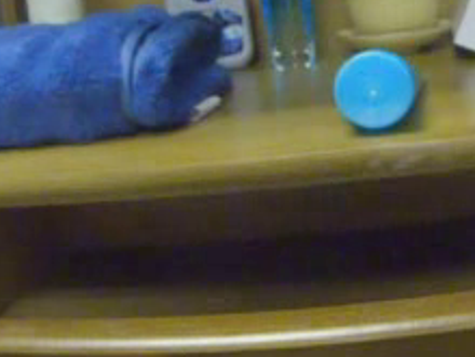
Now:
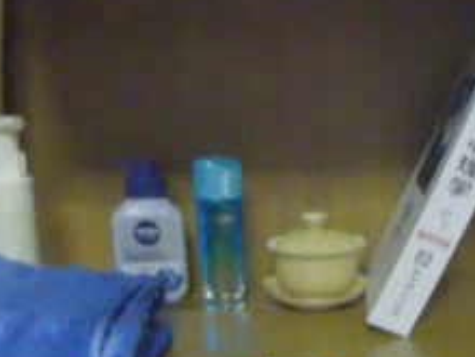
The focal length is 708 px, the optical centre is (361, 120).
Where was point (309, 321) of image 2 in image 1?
hidden
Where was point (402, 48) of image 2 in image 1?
out of view
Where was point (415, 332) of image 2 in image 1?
out of view
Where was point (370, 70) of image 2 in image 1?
out of view
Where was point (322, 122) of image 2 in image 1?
out of view
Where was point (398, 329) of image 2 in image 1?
out of view
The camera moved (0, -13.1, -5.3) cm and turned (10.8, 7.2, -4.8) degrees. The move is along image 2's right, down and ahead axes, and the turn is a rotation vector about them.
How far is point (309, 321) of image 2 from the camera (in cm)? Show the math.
Match in image 1: hidden, so can't triangulate
Depth ~ 52.1 cm
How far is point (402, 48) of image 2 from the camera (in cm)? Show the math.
Match in image 1: out of view, so can't triangulate
Depth ~ 65.9 cm
